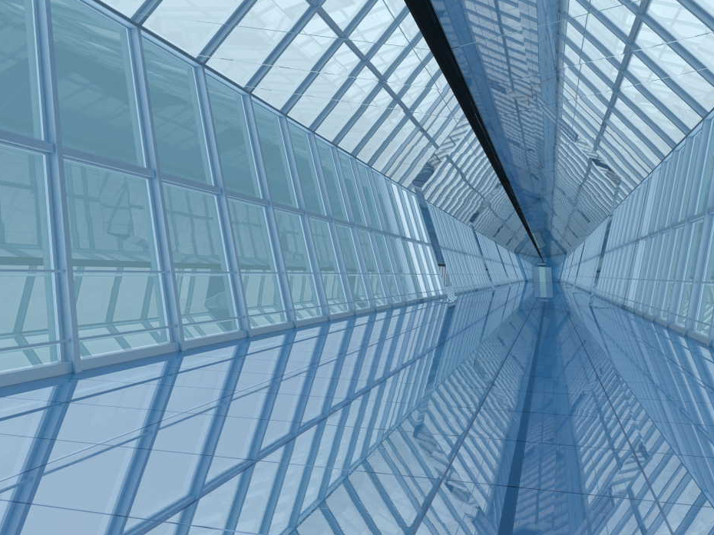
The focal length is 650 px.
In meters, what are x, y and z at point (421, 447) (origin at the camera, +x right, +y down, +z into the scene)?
(0.39, 1.02, 4.41)

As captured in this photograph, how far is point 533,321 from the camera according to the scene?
15.5 meters

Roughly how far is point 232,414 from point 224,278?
30.0 meters

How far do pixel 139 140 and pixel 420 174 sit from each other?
1029 inches

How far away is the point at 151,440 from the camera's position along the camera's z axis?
4.46 metres

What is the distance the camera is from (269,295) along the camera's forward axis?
3247 centimetres

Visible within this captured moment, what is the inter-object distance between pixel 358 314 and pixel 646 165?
1070 centimetres

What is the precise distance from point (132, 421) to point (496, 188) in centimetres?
1758

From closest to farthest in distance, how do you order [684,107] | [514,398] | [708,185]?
[514,398] < [684,107] < [708,185]

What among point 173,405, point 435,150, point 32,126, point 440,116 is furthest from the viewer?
point 32,126

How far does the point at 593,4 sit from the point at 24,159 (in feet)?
155

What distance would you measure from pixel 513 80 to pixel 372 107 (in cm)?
338

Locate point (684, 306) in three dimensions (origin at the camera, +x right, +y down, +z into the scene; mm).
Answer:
(11062, 1221, 23342)

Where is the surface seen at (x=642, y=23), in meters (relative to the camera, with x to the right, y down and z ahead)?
(3.57, -2.92, 7.55)

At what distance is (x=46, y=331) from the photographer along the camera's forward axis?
43738 millimetres

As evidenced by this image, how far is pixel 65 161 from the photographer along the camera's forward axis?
4444cm

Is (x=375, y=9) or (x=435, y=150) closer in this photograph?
(x=375, y=9)

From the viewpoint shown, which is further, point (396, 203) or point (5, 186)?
point (5, 186)

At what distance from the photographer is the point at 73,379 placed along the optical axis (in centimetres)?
659

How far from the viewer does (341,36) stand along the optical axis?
25.0ft

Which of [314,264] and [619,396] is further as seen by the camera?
[314,264]

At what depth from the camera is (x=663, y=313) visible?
84.2 feet

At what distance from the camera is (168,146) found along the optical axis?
132 ft
